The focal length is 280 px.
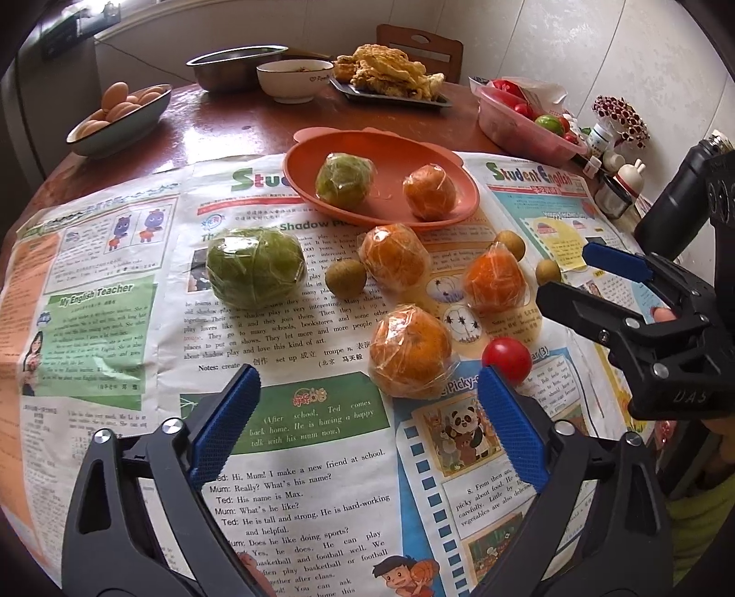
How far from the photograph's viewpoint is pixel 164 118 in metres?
0.293

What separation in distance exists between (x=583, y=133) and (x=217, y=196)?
88.6 cm

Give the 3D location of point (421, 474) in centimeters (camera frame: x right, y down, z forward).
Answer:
(2.6, 8.8, 11.6)

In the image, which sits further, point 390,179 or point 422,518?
point 390,179

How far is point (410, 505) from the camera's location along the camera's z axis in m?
0.106

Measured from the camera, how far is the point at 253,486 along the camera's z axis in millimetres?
100

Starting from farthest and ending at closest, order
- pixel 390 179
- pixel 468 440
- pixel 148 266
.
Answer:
pixel 390 179 → pixel 148 266 → pixel 468 440

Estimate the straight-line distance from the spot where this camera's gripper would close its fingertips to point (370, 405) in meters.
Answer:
0.021

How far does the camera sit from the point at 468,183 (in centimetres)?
22.2

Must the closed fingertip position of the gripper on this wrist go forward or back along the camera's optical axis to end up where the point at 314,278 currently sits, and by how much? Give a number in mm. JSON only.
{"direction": "forward", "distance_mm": 40}

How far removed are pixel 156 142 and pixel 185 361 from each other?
0.313m

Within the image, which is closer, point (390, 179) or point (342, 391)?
point (342, 391)

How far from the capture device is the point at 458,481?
0.115 metres

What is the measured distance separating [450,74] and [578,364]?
1.311m

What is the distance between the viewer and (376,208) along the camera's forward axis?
213 millimetres

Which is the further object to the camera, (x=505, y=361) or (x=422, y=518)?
(x=505, y=361)

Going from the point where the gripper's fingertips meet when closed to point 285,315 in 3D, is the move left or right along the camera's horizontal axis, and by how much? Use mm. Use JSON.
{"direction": "left", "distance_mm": 45}

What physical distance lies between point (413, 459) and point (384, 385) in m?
0.042

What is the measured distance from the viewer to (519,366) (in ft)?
0.437

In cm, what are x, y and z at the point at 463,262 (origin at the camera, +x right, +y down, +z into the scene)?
(7.0, -2.3, 19.8)

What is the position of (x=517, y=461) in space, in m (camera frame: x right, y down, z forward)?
(0.045, 0.050, 0.066)

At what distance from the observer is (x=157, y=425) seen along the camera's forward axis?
0.339 ft

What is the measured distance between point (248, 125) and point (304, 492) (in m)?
0.368

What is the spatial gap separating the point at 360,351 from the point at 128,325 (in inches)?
5.74

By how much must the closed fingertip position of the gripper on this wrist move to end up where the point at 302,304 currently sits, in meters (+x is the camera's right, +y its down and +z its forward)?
(-0.037, -0.029, 0.029)

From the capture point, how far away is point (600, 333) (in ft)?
0.278

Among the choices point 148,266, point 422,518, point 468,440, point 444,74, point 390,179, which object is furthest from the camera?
point 444,74
